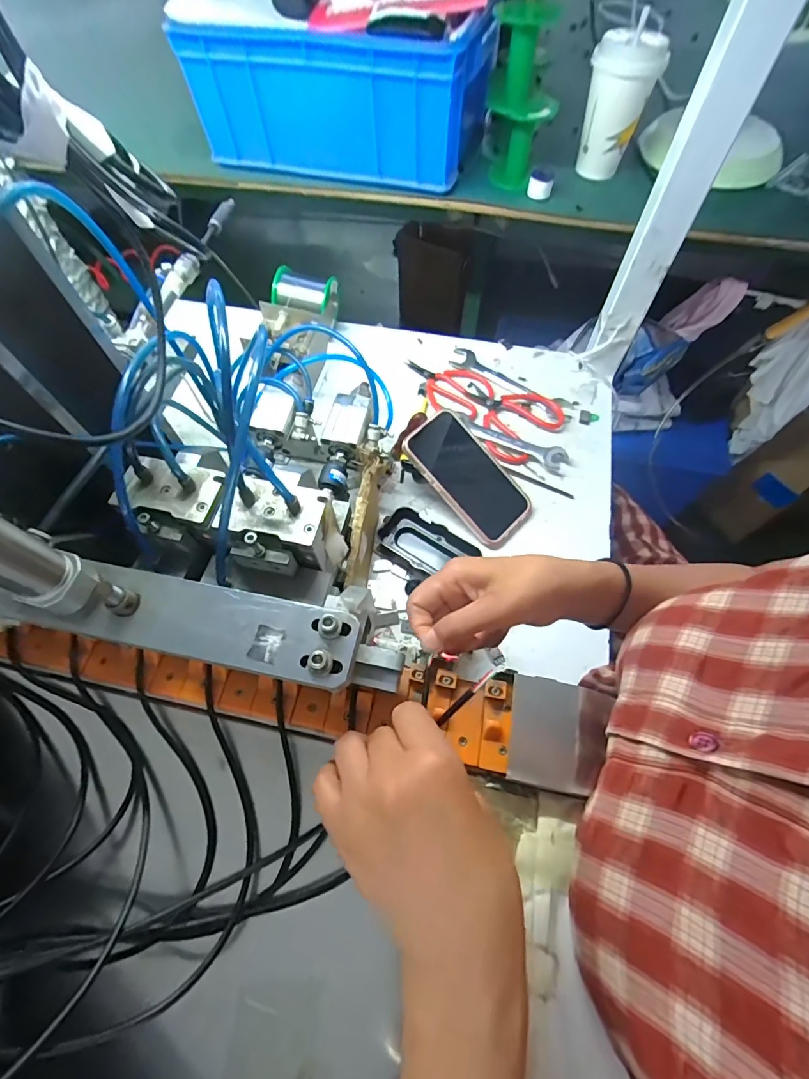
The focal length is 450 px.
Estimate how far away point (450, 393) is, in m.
0.59
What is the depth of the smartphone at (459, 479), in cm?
49.6
